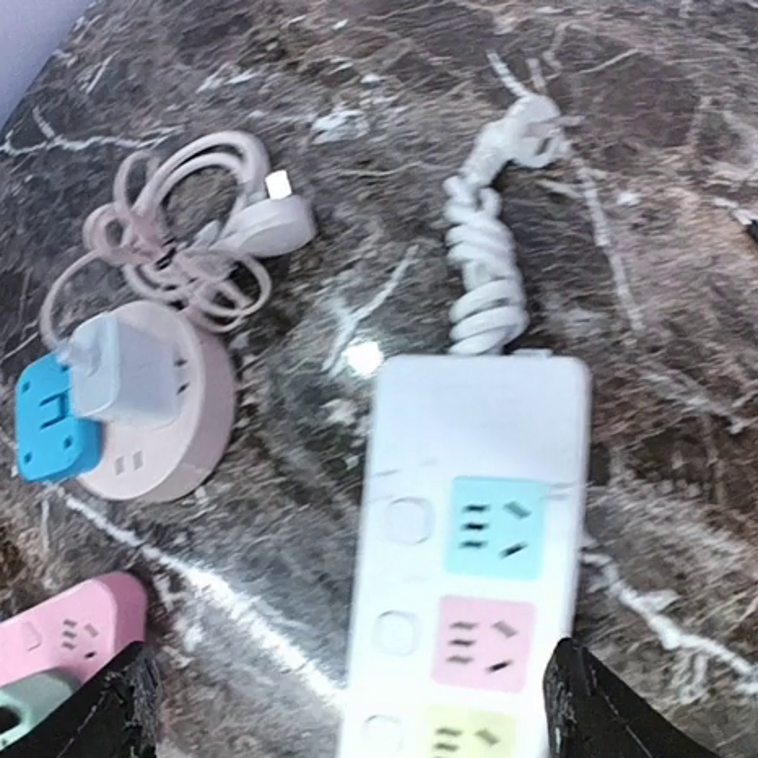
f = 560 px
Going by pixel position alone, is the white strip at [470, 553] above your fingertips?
Yes.
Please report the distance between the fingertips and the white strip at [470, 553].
Around 3.9 inches.
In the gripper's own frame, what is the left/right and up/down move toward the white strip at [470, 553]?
Right by 1.6 inches; down by 1.7 inches.
